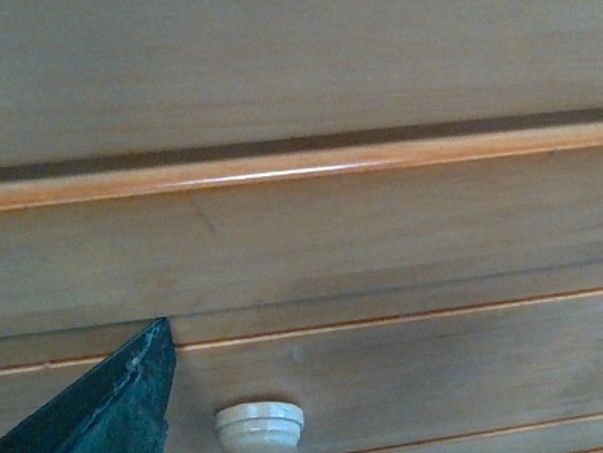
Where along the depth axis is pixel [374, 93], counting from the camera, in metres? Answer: Pixel [374, 93] sits about 0.070 m away.
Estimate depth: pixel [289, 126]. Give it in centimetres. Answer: 7.3 cm or so.
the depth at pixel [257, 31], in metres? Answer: It's roughly 0.064 m from the lens.
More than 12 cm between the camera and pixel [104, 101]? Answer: No
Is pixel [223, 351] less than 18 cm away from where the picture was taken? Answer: Yes
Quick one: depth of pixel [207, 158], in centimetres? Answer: Its depth is about 7.5 cm.
